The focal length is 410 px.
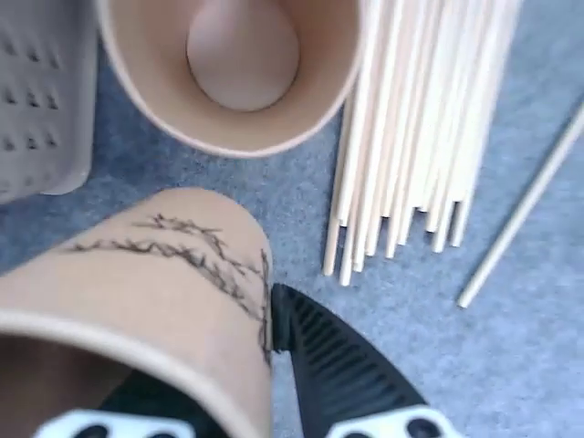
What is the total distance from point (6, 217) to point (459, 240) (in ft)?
0.785

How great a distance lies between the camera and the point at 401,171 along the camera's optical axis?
0.216 m

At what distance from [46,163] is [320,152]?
12.5cm

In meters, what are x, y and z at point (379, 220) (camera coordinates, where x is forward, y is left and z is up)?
(0.222, -0.041, 0.000)

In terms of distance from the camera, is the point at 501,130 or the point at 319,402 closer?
the point at 319,402

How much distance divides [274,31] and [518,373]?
0.238 meters

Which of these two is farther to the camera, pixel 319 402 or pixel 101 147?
pixel 101 147

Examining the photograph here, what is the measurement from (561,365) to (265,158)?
21.6cm

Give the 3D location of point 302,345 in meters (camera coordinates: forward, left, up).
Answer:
(0.104, 0.000, -0.032)

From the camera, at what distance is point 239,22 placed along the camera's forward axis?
0.646 feet

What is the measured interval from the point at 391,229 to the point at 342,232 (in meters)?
0.026

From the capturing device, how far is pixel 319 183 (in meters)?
0.219

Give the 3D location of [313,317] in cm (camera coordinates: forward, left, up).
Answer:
(11.5, -0.3, -2.7)

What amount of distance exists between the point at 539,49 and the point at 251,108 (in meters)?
0.149

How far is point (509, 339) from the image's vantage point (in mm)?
244

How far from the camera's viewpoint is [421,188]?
21.8cm

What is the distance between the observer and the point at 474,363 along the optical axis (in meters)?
0.246

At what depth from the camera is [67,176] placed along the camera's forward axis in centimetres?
20.1

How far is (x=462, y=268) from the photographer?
23.4 cm

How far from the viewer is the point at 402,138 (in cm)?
21.2

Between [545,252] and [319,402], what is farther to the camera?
[545,252]
